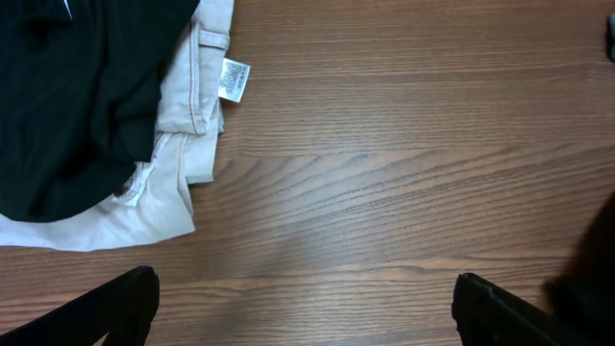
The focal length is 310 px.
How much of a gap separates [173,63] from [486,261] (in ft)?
1.22

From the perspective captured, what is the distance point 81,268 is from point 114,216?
0.278 ft

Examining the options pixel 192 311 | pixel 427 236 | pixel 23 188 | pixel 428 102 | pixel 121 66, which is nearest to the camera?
pixel 23 188

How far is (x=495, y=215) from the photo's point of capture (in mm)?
354

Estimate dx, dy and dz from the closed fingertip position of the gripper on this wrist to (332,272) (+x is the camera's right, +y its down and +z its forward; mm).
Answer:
(26, 70, 232)

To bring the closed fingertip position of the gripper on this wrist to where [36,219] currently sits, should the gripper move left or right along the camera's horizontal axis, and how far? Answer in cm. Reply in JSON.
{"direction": "left", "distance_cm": 16.4}

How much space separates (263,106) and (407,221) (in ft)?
0.67

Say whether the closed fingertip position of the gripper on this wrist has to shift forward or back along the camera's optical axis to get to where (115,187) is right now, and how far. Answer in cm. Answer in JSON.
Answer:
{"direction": "forward", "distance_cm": 13.4}

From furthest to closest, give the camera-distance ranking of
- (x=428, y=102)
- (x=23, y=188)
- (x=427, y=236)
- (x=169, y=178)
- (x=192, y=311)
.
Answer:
(x=428, y=102)
(x=427, y=236)
(x=192, y=311)
(x=169, y=178)
(x=23, y=188)

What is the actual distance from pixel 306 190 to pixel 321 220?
3.6cm

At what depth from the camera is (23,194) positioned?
0.586 ft

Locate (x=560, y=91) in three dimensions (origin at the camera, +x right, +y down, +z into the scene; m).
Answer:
(0.314, -0.102, 0.385)

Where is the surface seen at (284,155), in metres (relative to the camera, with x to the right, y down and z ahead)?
(-0.026, -0.020, 0.339)

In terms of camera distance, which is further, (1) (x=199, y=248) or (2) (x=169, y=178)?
(1) (x=199, y=248)

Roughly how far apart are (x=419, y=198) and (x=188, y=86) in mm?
260

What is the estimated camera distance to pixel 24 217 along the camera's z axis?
183 mm

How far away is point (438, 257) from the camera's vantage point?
0.34 m

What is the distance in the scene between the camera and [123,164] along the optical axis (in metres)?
0.23

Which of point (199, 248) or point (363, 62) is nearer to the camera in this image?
point (199, 248)

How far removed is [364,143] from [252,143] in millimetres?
124

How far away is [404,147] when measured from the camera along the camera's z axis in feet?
1.16

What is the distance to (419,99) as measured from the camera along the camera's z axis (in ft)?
1.20

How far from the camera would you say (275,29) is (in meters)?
0.36

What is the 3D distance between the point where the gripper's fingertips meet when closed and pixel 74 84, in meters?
0.20

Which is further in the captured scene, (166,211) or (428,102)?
(428,102)

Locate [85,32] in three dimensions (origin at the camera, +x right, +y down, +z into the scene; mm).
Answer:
(-153, -97, 212)

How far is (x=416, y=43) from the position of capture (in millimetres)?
374
